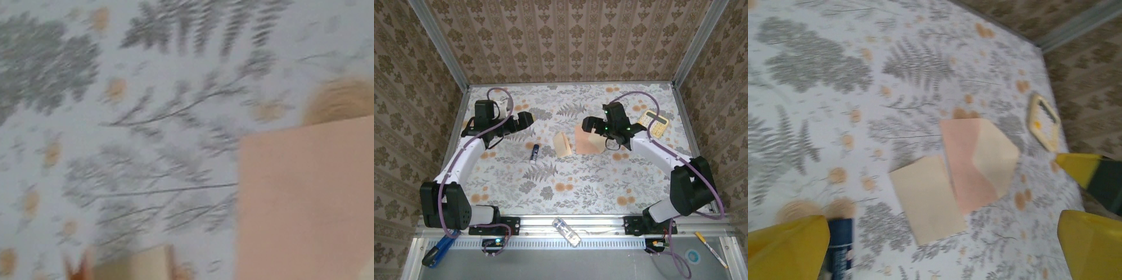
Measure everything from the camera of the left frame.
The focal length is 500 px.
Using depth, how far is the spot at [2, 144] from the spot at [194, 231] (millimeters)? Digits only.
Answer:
182
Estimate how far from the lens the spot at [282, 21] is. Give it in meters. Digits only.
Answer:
0.279
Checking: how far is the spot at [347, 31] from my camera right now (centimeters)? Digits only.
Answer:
25.5
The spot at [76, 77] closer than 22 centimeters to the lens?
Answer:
no
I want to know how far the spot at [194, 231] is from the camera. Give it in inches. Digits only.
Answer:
10.6
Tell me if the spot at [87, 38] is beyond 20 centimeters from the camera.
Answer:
yes
